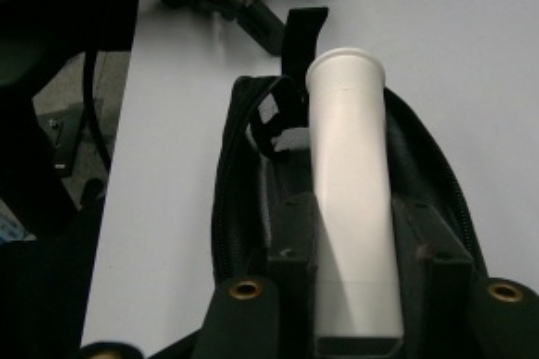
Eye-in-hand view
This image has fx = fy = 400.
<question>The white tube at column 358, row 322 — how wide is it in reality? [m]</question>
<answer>0.019 m.</answer>
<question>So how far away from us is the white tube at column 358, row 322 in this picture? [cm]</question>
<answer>8.6 cm.</answer>
